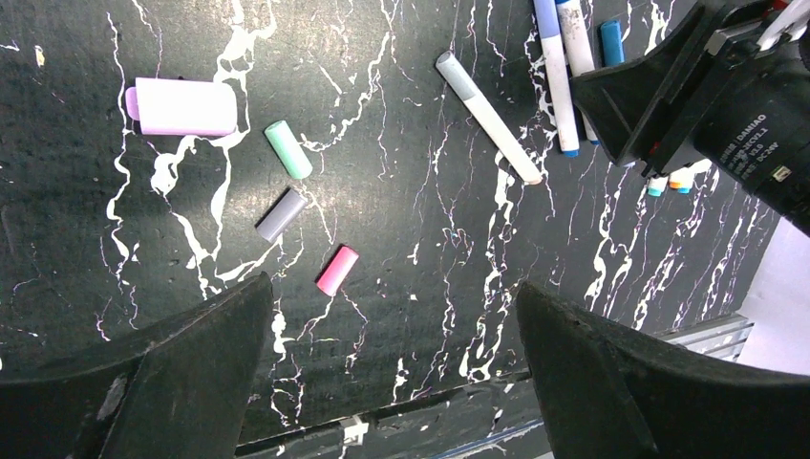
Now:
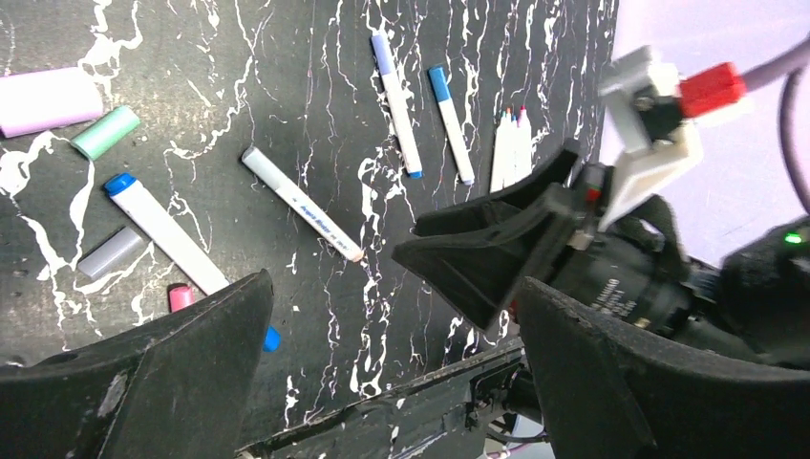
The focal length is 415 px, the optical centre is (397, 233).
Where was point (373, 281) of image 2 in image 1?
[496, 272]
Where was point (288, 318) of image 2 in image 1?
[405, 306]
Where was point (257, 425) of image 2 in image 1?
[367, 397]
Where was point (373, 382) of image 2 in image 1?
[482, 368]
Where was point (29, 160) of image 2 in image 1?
[177, 161]
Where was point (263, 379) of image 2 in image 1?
[375, 359]
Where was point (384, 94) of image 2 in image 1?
[539, 62]
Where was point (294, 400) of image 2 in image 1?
[403, 379]
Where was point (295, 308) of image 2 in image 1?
[412, 297]
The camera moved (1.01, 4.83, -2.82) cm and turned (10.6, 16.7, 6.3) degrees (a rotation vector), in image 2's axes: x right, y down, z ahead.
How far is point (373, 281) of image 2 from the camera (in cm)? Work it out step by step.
Match in image 1: (496, 272)
Lens distortion: small
Without the rotation = (496, 272) rotated by (-10.6, -16.7, -6.3) degrees = (382, 345)
Disparity in y = 345 - 281 = 64 px
Pixels from centre = 345 - 233 = 112 px
Depth = (focal length · move down - pixels from centre · move ahead) / disparity = (415 · 4.83 - 112 · (-2.82)) / 64 = (2004.45 - (-315.84)) / 64 = 2320.29 / 64 = 36.3 cm
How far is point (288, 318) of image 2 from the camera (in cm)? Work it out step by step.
Match in image 1: (405, 306)
Lens distortion: small
Without the rotation = (405, 306) rotated by (-10.6, -16.7, -6.3) degrees = (292, 399)
Disparity in y = 399 - 318 = 81 px
Pixels from centre = 399 - 233 = 166 px
Depth = (focal length · move down - pixels from centre · move ahead) / disparity = (415 · 4.83 - 166 · (-2.82)) / 81 = (2004.45 - (-468.12)) / 81 = 2472.57 / 81 = 30.5 cm
